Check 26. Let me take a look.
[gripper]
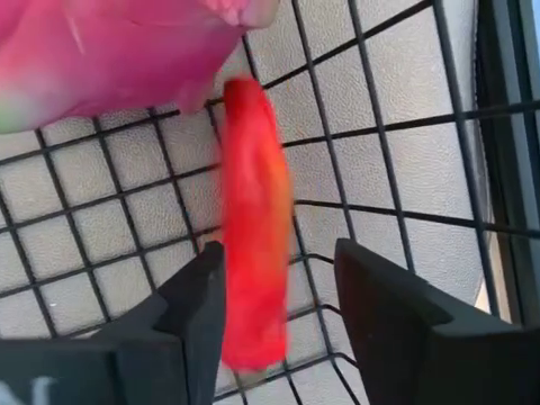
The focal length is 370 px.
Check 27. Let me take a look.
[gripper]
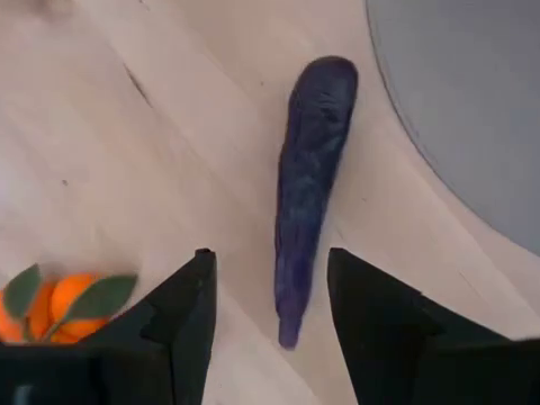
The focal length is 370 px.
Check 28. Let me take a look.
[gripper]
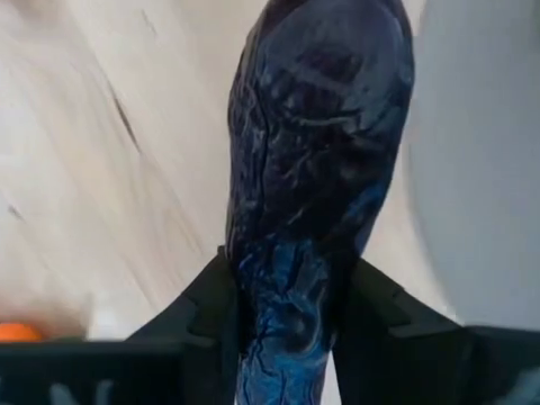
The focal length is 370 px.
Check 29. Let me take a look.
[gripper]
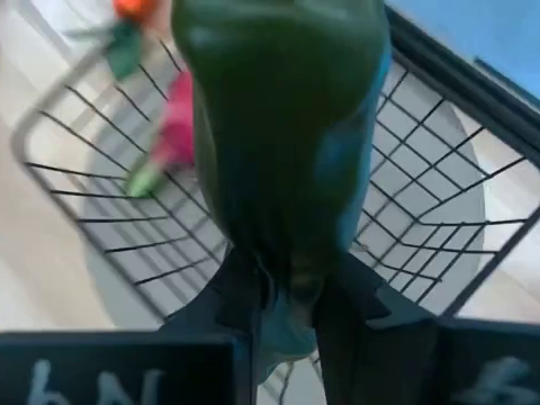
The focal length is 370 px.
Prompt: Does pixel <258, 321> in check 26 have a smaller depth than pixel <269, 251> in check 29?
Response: No

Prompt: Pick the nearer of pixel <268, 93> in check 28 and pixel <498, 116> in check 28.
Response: Pixel <268, 93> in check 28

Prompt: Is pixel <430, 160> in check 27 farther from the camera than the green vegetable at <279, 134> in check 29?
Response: Yes

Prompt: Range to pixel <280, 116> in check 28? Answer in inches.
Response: 3 in

